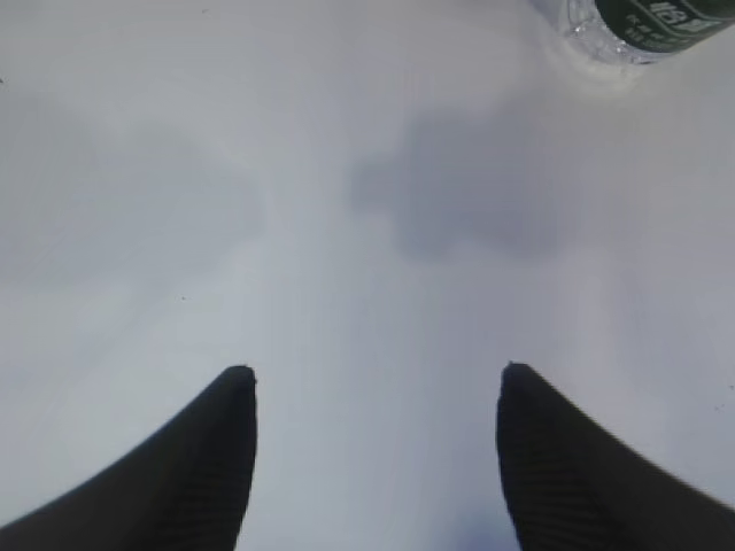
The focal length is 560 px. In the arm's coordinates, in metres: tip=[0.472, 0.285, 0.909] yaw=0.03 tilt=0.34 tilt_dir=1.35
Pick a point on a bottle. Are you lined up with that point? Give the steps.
Bottle: pixel (618, 31)
Going straight down, the gripper lands at: (348, 315)
Error right in the image ≈ 0.106 m
Error up in the image ≈ 0.119 m
Image right, in the arm's axes = (cos(yaw), sin(yaw)) = (cos(0.03), sin(0.03)) = (1.000, 0.030)
Image up, in the arm's axes = (-sin(yaw), cos(yaw)) = (-0.030, 1.000)
Move = error right × image right + error up × image up = 0.106 × (1.000, 0.030) + 0.119 × (-0.030, 1.000) = (0.102, 0.122) m
Target = tip + move = (0.472, 0.285) + (0.102, 0.122) = (0.574, 0.407) m
Length of the move = √(0.102² + 0.122²) = 0.159 m
Lined up (within 0.02 m)? 0.159 ≥ 0.02, so no
